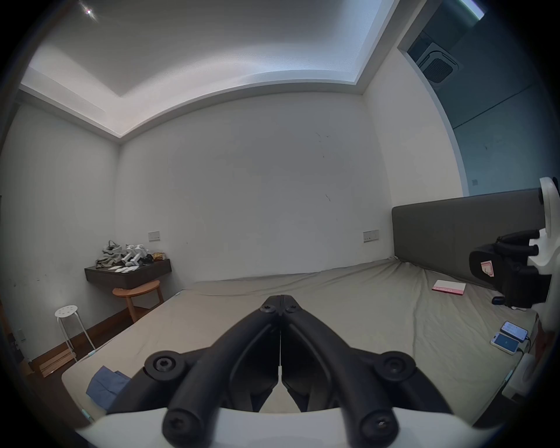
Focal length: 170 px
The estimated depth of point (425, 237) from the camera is 0.94 m.
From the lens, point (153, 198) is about 1.44 m away.
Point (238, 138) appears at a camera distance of 1.43 m.
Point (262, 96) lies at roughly 1.42 m from the camera.
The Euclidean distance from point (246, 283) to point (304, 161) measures 1.18 m.
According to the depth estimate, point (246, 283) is 1.32 m from the camera.
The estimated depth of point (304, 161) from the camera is 1.42 m.
